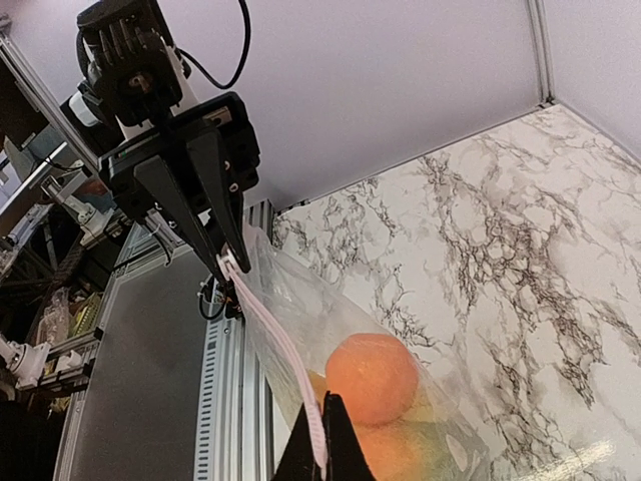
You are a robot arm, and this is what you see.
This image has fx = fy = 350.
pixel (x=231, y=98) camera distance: 0.201 m
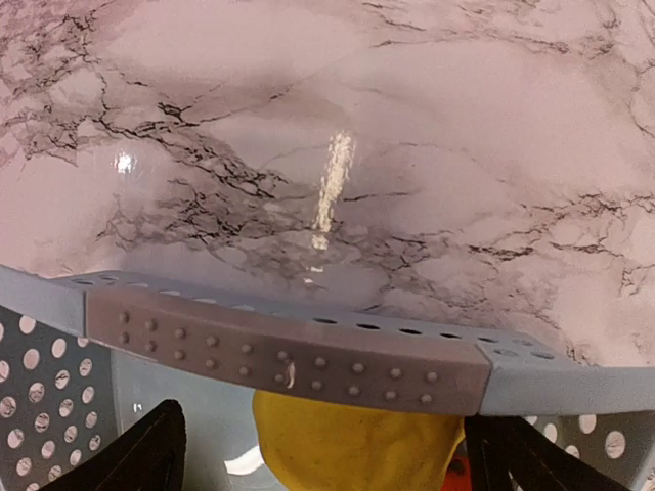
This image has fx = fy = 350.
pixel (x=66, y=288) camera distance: 0.061 m
